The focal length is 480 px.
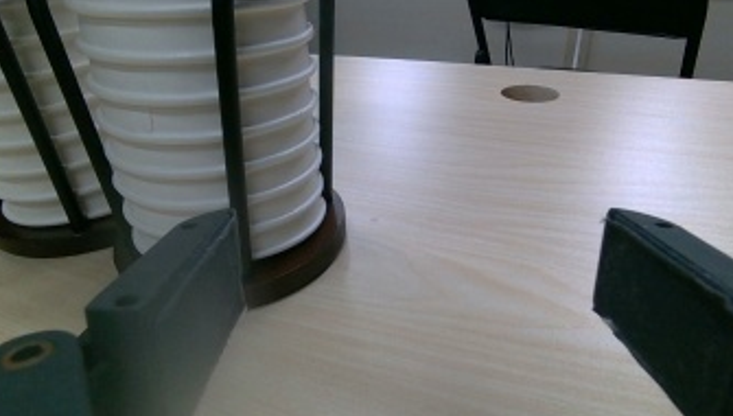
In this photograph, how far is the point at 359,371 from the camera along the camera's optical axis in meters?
0.168

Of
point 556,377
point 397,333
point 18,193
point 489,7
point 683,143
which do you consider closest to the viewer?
point 556,377

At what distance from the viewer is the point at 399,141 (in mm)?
340

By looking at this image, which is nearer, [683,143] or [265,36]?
[265,36]

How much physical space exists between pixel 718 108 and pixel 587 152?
149 millimetres

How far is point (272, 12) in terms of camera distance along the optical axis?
0.163m

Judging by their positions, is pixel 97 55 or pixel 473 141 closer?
pixel 97 55

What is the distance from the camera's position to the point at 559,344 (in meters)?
0.172

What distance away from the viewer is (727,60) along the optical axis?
1.271 metres

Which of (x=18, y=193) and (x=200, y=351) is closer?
(x=200, y=351)

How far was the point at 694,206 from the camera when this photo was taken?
9.65 inches

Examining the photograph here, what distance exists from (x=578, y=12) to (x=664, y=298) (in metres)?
0.955

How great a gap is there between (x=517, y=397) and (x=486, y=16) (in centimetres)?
101.6

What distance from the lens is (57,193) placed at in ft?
0.741

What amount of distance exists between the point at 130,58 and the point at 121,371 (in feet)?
0.394

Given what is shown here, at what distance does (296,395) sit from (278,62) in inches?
4.58

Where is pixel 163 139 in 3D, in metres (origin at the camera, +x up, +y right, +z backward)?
(0.024, -0.071, -0.167)

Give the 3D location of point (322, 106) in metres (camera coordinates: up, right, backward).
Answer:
(0.046, -0.020, -0.216)

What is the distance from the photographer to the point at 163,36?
0.151 metres

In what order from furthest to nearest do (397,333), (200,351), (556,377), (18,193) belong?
1. (18,193)
2. (397,333)
3. (556,377)
4. (200,351)

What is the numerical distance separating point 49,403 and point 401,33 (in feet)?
5.561

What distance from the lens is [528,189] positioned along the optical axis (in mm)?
271

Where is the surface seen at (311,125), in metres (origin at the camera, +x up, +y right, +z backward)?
(0.035, -0.023, -0.201)
